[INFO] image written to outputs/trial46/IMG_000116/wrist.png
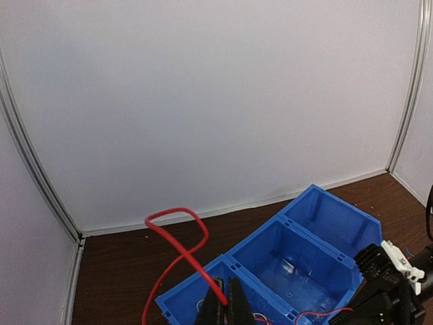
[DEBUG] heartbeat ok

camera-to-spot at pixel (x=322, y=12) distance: 16.9 in
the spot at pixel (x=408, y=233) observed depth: 19.3 in
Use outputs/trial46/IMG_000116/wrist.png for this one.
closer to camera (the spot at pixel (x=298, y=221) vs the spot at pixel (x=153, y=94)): the spot at pixel (x=153, y=94)
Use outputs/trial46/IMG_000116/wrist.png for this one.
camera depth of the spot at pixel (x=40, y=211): 18.7 in
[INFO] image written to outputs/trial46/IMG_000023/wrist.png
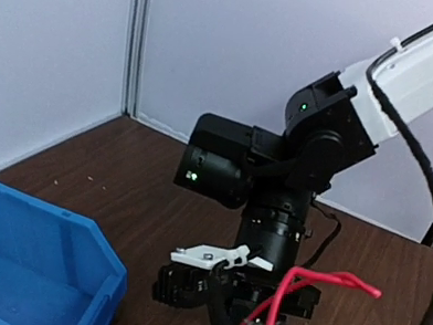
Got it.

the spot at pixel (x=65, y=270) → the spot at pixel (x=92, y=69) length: 18.1 in
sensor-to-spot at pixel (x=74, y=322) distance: 14.5 in
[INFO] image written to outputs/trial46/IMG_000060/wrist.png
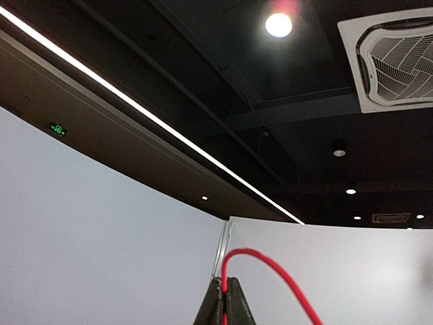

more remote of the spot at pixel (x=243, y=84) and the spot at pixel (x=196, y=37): the spot at pixel (x=243, y=84)
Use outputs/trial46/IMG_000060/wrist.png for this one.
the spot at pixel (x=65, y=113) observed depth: 101.2 in
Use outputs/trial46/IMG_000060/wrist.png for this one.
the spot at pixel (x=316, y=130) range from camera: 108.1 in
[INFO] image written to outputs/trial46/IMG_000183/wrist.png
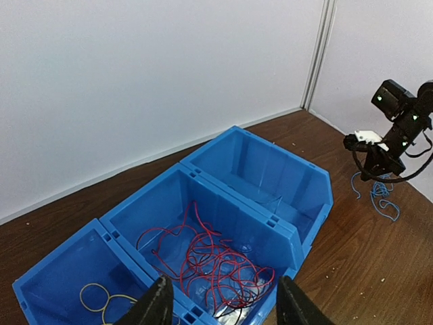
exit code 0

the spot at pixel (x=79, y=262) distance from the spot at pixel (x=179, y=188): 7.7 in
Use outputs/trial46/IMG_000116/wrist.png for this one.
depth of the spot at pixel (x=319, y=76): 20.6 in
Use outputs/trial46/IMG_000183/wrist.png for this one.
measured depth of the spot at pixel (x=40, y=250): 12.5 in
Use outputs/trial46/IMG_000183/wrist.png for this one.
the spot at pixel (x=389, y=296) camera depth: 11.6 in
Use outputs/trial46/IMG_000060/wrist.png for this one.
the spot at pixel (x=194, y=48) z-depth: 83.9 in
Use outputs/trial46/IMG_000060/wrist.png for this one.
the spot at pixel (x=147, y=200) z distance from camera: 31.1 in
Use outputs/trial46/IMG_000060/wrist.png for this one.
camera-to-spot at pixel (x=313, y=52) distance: 71.1 in
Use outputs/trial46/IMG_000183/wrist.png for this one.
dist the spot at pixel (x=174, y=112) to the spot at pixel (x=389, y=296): 23.7 in
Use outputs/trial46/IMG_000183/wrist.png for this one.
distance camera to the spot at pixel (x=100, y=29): 12.3 in
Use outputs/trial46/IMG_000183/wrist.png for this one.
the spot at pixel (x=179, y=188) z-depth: 14.5 in
